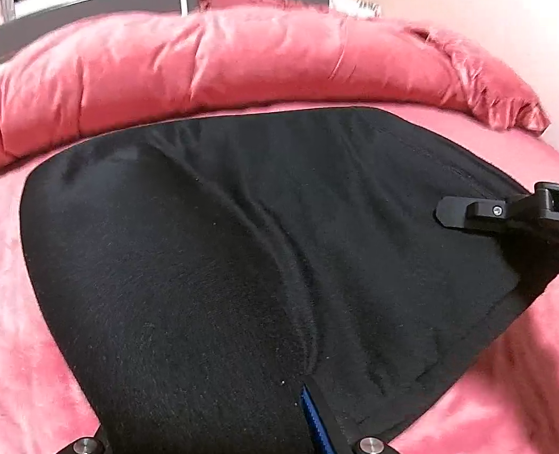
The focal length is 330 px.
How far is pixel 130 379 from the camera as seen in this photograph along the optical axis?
0.093 metres

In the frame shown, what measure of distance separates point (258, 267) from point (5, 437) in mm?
213

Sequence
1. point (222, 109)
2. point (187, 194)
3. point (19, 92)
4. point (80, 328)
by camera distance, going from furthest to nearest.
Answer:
point (222, 109) → point (19, 92) → point (187, 194) → point (80, 328)

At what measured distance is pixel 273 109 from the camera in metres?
0.562

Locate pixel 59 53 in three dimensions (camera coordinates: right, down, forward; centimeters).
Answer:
(-33.4, -31.1, 39.3)

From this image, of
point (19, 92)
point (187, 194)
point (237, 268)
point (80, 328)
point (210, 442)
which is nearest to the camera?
point (210, 442)

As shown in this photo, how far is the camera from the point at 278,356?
115mm

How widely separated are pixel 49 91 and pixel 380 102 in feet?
2.106

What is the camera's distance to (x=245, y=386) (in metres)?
0.100

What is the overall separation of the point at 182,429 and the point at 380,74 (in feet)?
2.342

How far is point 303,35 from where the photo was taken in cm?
56.3

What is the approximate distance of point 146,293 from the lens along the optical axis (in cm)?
12.1

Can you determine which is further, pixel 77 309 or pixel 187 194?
pixel 187 194

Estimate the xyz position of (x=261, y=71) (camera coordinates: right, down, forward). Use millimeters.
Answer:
(-20, -269, 515)

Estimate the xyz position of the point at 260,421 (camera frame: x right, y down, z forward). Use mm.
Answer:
(-5, 62, 91)

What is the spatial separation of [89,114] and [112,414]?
475 mm

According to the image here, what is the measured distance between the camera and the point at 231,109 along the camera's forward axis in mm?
541

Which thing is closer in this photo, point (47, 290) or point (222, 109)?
point (47, 290)

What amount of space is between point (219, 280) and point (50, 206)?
120mm

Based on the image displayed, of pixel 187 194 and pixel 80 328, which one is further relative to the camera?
pixel 187 194

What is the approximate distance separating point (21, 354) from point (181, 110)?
42.6 centimetres

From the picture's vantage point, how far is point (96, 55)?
404mm

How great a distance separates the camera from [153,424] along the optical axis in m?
0.082
